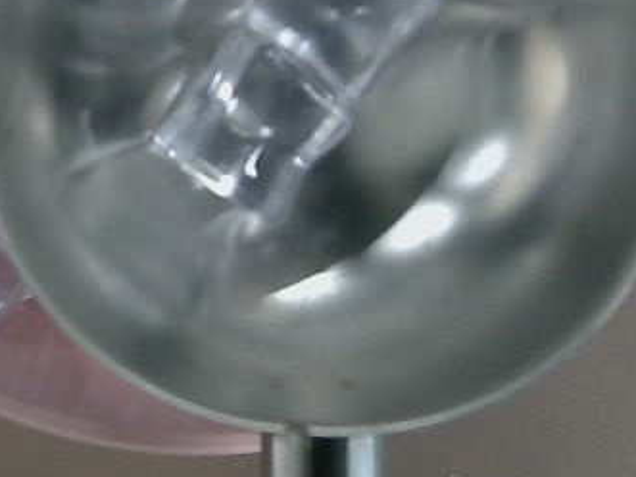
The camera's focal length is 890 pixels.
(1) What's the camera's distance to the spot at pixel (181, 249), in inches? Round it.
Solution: 5 in
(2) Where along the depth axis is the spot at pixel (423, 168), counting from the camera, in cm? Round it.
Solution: 13 cm
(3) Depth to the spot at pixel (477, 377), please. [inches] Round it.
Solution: 5 in
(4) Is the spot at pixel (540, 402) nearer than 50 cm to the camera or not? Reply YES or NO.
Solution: YES
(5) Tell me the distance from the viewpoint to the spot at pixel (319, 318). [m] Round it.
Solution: 0.12 m
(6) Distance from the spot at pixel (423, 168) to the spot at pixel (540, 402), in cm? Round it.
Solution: 16 cm
